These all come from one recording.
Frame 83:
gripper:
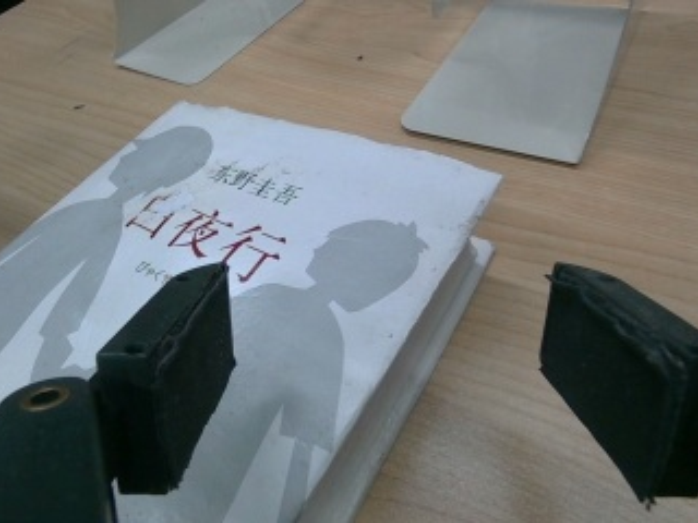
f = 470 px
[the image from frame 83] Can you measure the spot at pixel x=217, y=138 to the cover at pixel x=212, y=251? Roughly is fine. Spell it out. two inches
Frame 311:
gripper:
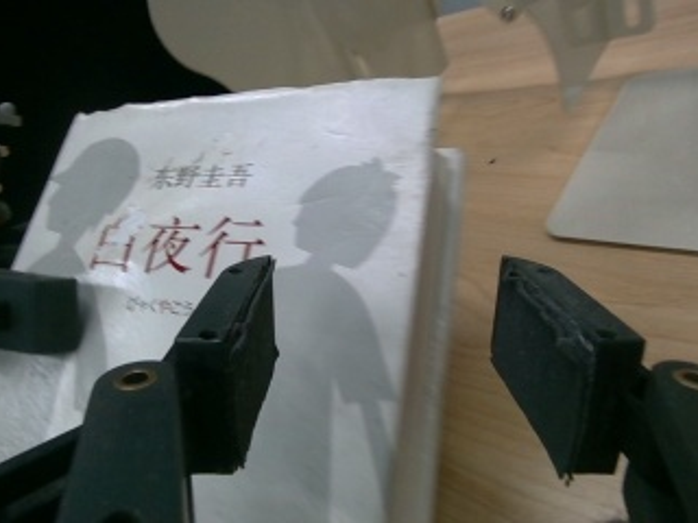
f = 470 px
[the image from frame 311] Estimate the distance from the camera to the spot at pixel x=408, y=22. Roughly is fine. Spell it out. twelve inches
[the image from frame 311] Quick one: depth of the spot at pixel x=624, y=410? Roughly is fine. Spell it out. three inches
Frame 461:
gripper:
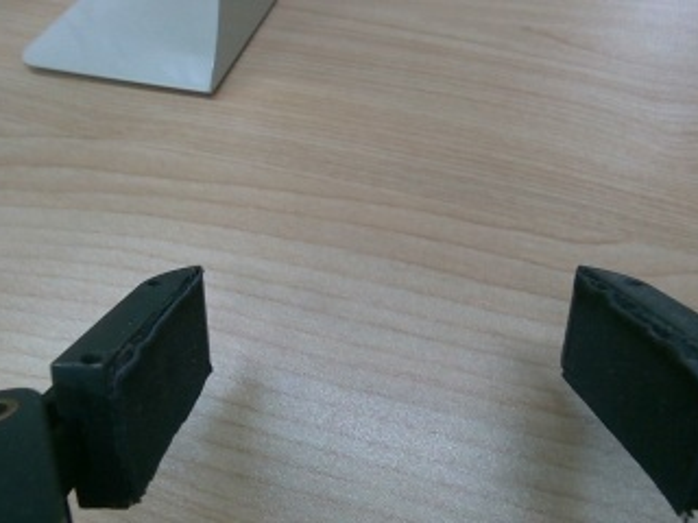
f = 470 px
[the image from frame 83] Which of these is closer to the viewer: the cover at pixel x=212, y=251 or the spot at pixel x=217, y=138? the cover at pixel x=212, y=251
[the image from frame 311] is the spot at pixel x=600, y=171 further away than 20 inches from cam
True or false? false
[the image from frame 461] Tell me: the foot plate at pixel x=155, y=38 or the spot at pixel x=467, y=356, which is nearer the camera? the spot at pixel x=467, y=356
